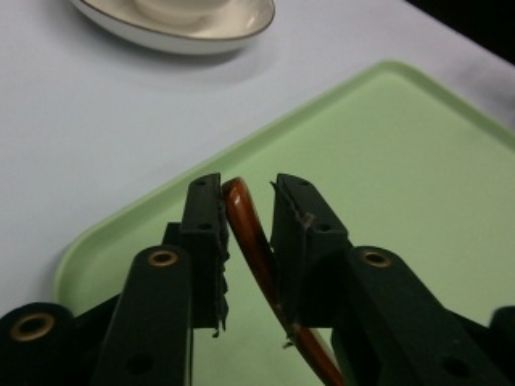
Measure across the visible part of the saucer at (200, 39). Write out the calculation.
Real span ≈ 12.8 cm
Opposite edges: (102, 27), (267, 27)
Apparent span = 267 - 102 = 165 px
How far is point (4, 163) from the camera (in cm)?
18.1
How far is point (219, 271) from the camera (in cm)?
7.9
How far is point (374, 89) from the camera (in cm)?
32.3
